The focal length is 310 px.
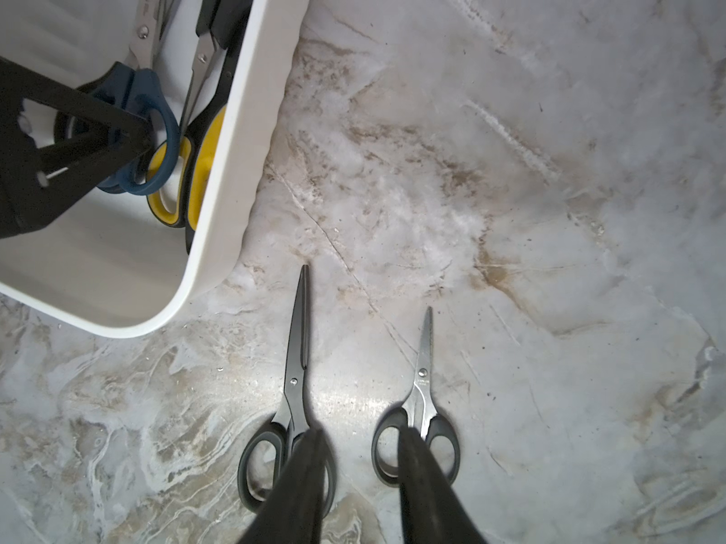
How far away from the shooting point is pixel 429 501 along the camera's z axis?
6.5cm

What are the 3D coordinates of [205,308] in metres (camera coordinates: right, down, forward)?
(-0.114, 0.025, 0.221)

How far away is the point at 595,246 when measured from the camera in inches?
7.22

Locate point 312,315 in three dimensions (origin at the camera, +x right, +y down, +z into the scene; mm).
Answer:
(-35, 28, 212)

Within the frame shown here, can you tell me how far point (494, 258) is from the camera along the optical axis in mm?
192

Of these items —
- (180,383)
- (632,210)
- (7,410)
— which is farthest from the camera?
(7,410)

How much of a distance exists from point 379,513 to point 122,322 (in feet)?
0.679

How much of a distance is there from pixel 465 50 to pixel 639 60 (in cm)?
9.4

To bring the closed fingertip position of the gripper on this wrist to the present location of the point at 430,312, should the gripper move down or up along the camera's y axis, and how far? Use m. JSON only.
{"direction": "up", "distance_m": 0.025}

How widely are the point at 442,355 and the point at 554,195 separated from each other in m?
0.115

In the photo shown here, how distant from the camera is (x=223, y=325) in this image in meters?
0.221

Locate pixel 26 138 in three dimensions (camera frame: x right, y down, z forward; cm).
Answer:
(-13.1, -4.9, 11.9)

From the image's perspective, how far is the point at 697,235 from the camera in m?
0.176

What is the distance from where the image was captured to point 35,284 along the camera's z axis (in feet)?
0.506

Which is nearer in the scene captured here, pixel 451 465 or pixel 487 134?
pixel 487 134

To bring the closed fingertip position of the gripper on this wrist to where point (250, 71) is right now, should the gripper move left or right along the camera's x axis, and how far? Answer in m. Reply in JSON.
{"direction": "left", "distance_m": 0.048}

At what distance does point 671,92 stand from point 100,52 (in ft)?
1.157

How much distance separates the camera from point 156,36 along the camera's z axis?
0.196m

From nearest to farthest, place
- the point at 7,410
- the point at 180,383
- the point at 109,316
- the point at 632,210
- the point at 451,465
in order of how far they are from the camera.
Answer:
the point at 109,316 → the point at 632,210 → the point at 451,465 → the point at 180,383 → the point at 7,410

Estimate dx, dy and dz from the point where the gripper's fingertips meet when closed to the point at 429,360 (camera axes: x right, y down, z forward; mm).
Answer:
(43, 4, 107)

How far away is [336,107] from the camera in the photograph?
0.630 feet

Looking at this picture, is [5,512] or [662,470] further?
[5,512]

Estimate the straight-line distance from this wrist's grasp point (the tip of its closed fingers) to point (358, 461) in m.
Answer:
0.148

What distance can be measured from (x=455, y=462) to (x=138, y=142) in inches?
10.63

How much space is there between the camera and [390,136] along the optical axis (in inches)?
7.49

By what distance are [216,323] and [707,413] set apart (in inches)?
12.67
